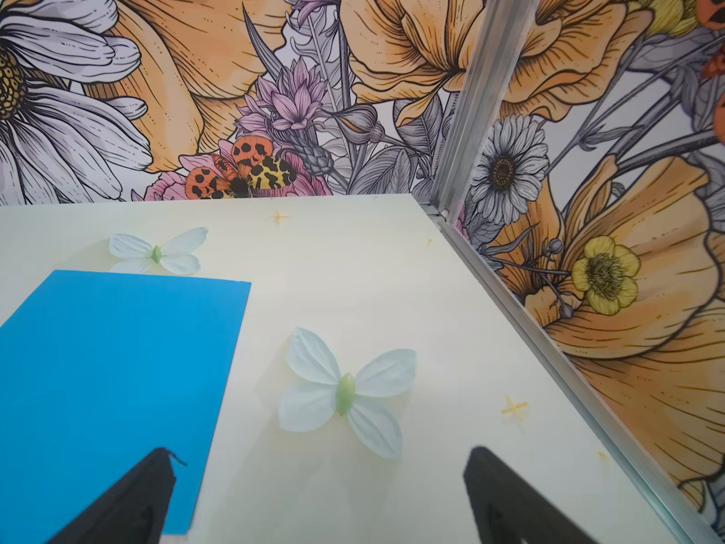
In this camera frame, is the printed butterfly at column 256, row 171 above or below where the gripper is pointing, i.e. should it move up or down? Format: JSON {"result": "up"}
Say how far the tool tip is from the blue paper at column 96, row 380. Measure in mm. Format: JSON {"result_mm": 217}
How far to go forward till I'm level with the printed butterfly at column 256, row 171, in mm? Format: JSON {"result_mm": 398}
In which lateral direction, left or right, does the printed butterfly at column 256, row 171 sit relative to the gripper? Format: JSON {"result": "left"}
